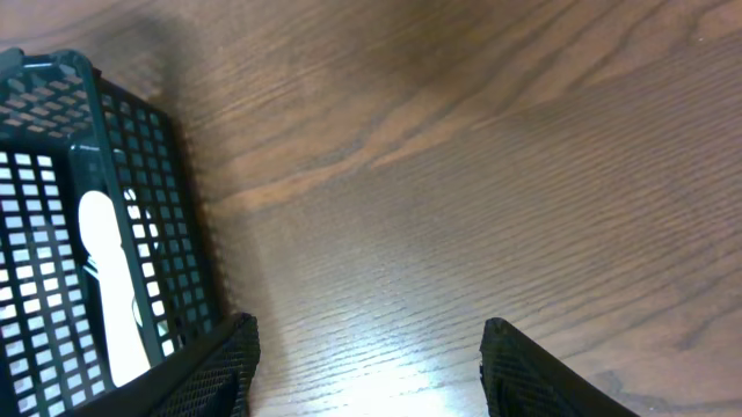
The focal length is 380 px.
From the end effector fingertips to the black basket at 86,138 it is 33 centimetres.
